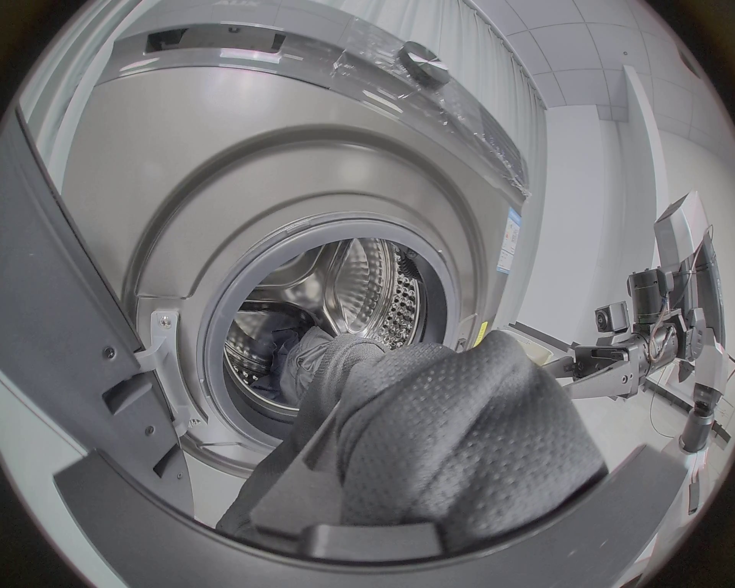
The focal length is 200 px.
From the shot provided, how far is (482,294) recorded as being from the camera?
297 mm

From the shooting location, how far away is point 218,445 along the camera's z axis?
15.9cm

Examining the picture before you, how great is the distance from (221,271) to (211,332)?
4.9 centimetres

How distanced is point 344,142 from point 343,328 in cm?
45.2

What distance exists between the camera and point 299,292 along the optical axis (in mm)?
436

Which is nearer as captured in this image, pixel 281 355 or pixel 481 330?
pixel 481 330

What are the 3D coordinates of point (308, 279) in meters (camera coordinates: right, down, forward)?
(-0.130, -0.031, 0.436)

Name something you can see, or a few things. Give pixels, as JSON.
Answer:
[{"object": "cloth", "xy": [451, 437]}]

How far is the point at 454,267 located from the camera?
0.808ft

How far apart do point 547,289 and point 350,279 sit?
2363mm

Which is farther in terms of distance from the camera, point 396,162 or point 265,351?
point 265,351

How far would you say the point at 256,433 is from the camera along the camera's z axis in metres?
0.182

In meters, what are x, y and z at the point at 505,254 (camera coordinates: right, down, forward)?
(0.240, -0.067, 0.297)

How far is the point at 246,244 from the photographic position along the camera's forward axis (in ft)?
0.428

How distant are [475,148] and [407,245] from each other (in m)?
0.157

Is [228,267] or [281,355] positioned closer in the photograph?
[228,267]

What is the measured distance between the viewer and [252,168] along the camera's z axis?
113mm

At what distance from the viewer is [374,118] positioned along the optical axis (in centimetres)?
13.2
